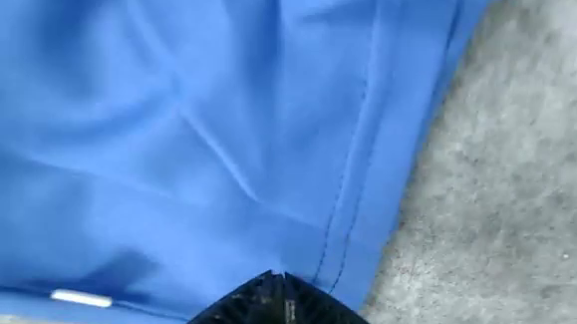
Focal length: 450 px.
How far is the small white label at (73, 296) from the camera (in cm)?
14.8
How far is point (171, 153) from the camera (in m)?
0.123
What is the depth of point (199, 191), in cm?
12.7
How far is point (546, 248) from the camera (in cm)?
13.2
